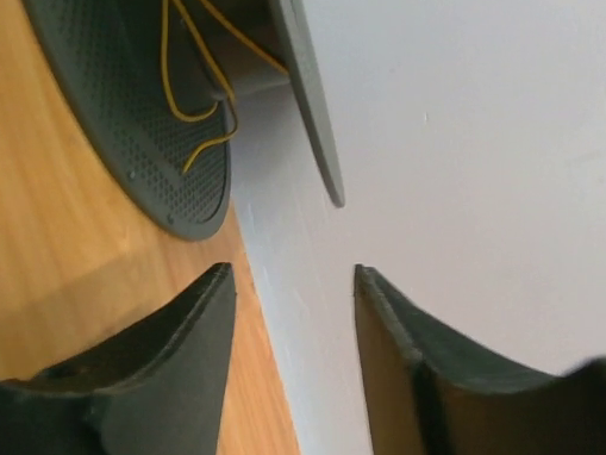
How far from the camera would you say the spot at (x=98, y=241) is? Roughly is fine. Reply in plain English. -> Looks like 15 cm.
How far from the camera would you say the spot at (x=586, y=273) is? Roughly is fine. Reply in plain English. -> Looks like 34 cm.
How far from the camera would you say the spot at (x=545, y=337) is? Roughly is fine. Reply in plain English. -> Looks like 35 cm.
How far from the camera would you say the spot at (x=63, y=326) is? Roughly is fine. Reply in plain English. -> Looks like 12 cm.
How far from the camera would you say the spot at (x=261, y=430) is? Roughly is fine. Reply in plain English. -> Looks like 27 cm.
